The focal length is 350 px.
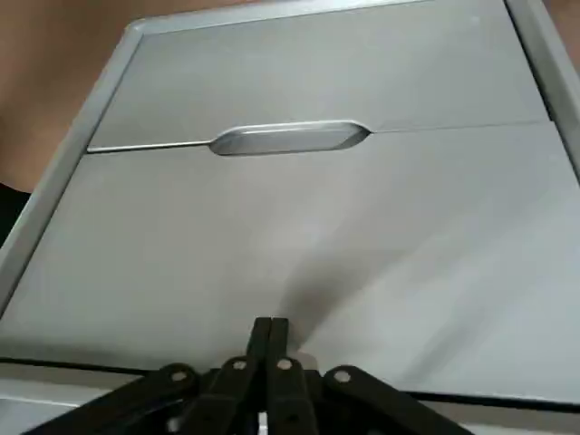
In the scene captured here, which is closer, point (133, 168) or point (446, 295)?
point (446, 295)

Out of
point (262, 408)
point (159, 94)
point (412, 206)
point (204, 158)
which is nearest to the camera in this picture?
point (262, 408)

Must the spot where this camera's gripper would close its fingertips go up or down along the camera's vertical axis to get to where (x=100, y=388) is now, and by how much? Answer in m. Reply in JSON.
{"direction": "down", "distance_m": 0.025}

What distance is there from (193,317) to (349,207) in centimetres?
9.8

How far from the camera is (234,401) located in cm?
8.8

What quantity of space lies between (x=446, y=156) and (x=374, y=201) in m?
0.05

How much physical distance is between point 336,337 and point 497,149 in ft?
0.45

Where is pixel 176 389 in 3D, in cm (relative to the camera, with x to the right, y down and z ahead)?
(-3.3, 4.7, 9.9)

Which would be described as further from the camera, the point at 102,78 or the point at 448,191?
the point at 102,78

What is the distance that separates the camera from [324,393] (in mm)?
102

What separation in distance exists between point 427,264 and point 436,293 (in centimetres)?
1.5

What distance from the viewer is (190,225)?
0.669ft

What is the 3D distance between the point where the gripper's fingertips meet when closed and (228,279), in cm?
4.0

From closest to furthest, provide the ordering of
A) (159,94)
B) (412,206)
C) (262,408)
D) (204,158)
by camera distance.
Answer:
1. (262,408)
2. (412,206)
3. (204,158)
4. (159,94)

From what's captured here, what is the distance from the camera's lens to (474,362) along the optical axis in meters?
0.14

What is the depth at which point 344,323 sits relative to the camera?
15.8cm

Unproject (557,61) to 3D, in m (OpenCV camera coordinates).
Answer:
(0.157, -0.095, 0.205)

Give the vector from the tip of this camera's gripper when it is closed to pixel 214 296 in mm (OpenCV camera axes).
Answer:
(-31, -13, 21)

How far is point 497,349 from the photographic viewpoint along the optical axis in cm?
14.1

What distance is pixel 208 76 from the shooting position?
0.28 metres

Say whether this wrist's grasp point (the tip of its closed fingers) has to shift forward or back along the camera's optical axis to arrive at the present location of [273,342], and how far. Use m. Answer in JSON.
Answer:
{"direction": "back", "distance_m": 0.029}

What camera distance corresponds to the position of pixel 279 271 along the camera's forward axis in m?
0.18

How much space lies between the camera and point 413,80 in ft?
0.78

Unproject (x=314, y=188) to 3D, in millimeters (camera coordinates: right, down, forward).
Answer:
(13, -20, 202)

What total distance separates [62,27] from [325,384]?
0.43 meters

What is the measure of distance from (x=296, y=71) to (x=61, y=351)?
0.23 metres
